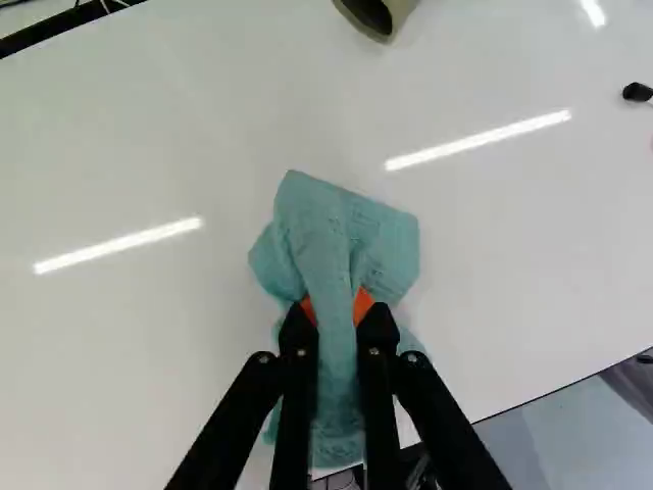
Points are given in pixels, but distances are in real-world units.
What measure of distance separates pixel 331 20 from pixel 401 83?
12.1 centimetres

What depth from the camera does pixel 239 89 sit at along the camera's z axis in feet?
0.927

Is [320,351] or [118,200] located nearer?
[320,351]

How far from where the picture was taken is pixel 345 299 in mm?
117

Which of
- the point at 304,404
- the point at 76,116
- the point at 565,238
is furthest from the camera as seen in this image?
the point at 76,116

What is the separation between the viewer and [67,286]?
0.253 meters

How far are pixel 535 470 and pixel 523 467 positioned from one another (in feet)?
0.149

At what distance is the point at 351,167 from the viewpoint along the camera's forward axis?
269 mm

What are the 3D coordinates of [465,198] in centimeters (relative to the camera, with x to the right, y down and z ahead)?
(14.1, -6.1, 26.4)

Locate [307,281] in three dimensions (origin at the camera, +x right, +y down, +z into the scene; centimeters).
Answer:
(-1.4, 1.3, 12.3)

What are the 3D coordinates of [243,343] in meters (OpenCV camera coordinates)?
(-0.094, 0.090, 0.245)

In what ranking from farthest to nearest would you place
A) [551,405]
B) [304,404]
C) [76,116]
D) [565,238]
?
[551,405] → [76,116] → [565,238] → [304,404]

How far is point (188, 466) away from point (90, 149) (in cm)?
36.0

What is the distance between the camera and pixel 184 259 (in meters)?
0.257

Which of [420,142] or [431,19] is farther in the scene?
[431,19]

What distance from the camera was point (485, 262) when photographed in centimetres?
25.5

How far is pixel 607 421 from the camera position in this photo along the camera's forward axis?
92.4cm

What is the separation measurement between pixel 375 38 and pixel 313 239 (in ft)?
1.011

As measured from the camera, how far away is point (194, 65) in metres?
0.287

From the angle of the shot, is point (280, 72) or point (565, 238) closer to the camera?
point (565, 238)

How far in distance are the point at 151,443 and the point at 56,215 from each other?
10.48 inches

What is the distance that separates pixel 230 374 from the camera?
0.793 feet

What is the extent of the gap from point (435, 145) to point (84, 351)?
434 millimetres
